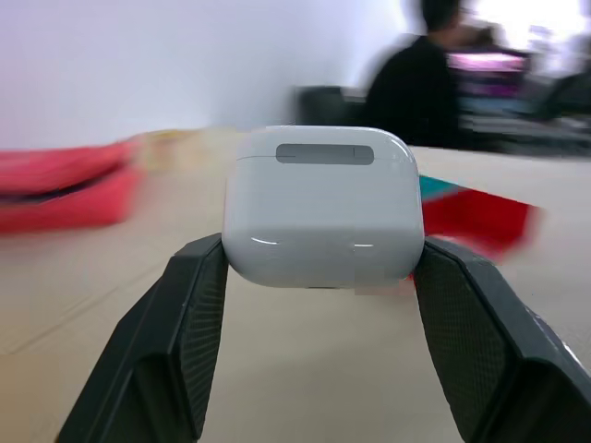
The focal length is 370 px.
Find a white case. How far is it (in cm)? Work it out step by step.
Pixel: (323, 214)
Edge pixels: (225, 207), (420, 207)
Span in the image = 420 − 225 = 195 px
Actual span ≈ 4.8 cm
Depth = focal length × actual span / span in the image = 370 × 4.8 / 195 = 9.1 cm
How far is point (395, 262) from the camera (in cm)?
9.0
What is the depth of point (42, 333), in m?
0.23
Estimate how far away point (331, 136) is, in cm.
9.4
